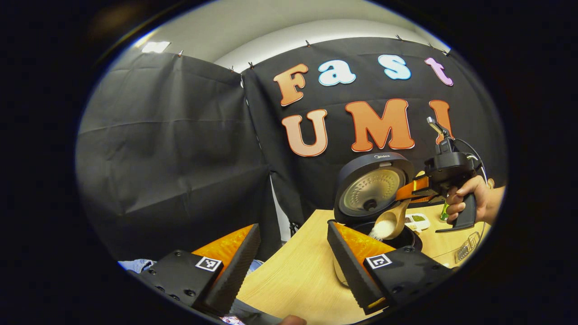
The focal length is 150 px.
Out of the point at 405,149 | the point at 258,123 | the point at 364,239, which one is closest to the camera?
the point at 364,239

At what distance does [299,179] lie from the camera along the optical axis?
3.602 feet

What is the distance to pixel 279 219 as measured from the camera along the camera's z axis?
1.247 meters

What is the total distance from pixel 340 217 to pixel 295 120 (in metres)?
0.757

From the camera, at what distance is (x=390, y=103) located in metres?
0.568

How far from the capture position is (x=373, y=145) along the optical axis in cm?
68.0

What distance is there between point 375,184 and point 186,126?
85.0cm

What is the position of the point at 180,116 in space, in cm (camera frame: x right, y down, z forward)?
(-55.4, -28.0, 55.5)

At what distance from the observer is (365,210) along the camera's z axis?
381mm

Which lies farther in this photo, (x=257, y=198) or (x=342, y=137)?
(x=257, y=198)

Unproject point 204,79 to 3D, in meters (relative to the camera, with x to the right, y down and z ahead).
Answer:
(-0.564, -0.656, 0.700)

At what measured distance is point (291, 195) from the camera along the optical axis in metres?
1.171

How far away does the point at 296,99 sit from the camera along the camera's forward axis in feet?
2.893

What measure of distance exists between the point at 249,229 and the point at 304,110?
0.891 meters

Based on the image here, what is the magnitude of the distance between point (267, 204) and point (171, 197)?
77.2 centimetres

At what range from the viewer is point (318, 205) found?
3.382ft

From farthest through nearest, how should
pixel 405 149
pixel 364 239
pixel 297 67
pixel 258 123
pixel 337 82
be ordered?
pixel 258 123 → pixel 297 67 → pixel 337 82 → pixel 405 149 → pixel 364 239

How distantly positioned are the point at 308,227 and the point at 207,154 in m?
0.698

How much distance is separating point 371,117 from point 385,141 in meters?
0.165

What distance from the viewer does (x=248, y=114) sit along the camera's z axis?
1076 mm

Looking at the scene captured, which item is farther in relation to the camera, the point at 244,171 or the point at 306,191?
the point at 306,191

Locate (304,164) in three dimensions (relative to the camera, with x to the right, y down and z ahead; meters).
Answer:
(0.117, 0.004, 0.995)
